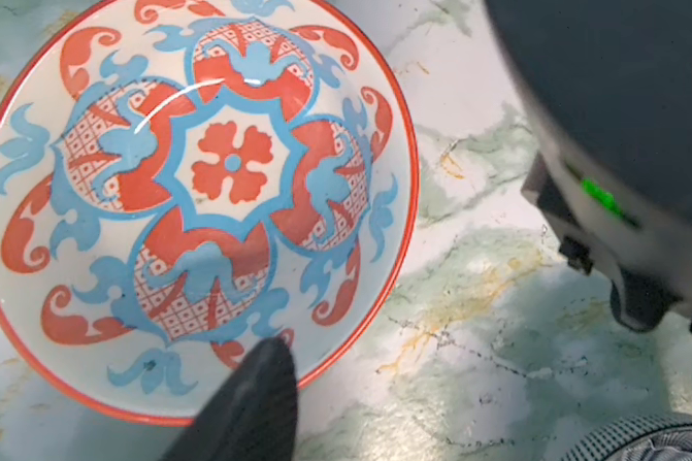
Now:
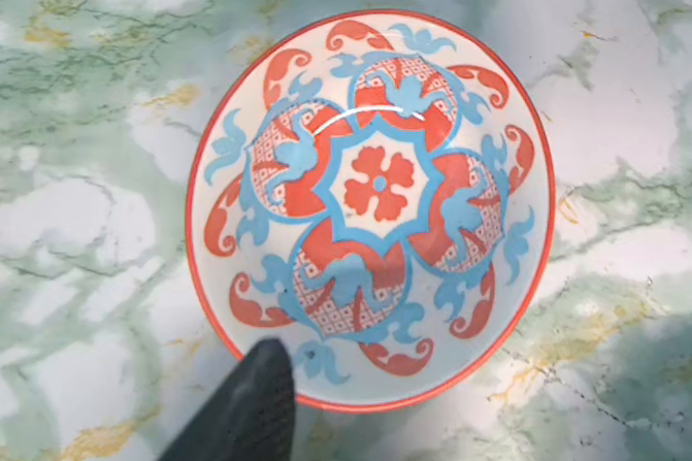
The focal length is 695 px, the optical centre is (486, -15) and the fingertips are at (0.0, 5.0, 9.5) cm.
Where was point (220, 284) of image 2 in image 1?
[27, 303]
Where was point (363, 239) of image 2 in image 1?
[219, 225]
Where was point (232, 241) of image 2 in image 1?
[44, 253]
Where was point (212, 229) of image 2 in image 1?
[13, 243]
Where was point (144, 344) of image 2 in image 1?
out of view
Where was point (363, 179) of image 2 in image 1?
[213, 160]
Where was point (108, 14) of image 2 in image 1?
out of view
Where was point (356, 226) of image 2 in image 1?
[209, 211]
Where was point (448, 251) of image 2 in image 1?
[315, 226]
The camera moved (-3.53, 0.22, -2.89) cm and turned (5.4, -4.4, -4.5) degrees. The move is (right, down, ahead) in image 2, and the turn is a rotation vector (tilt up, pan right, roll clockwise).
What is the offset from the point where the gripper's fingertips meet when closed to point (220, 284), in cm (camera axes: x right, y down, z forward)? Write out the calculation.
In image 1: (27, 303)
Lens distortion: small
Corrected for the turn = (27, 303) rotated by (-5.4, 4.4, 4.5) degrees = (56, 332)
Parallax in x = 56 - 220 = -164 px
Pixels from centre = 56 - 486 = -430 px
Depth = (focal length * move right - pixels from centre * move ahead) / parallax = (695 * (-3.53) - (-430) * (-2.89)) / (-164) = (-2453.35 - 1242.7) / (-164) = -3696.05 / (-164) = 22.5 cm
Right of the camera ≈ -8.7 cm
Down from the camera ≈ 9.1 cm
Offset = (right, down, depth) - fingertips = (-8.7, 9.1, 22.5) - (0.0, 5.0, 9.5) = (-8.7, 4.1, 13.0) cm
Would closing now pinch that exact spot? no
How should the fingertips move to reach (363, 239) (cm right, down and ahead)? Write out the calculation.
In image 1: (219, 225)
Lens distortion: small
Corrected for the turn = (219, 225) rotated by (-5.4, 4.4, 4.5) degrees = (250, 273)
Parallax in x = 250 - 363 = -113 px
Pixels from centre = 250 - 486 = -236 px
Depth = (focal length * move right - pixels from centre * move ahead) / parallax = (695 * (-3.53) - (-236) * (-2.89)) / (-113) = (-2453.35 - 682.04) / (-113) = -3135.39 / (-113) = 27.7 cm
Right of the camera ≈ -4.9 cm
Down from the camera ≈ 9.5 cm
Offset = (right, down, depth) - fingertips = (-4.9, 9.5, 27.7) - (0.0, 5.0, 9.5) = (-4.9, 4.5, 18.2) cm
Would closing now pinch that exact spot? no
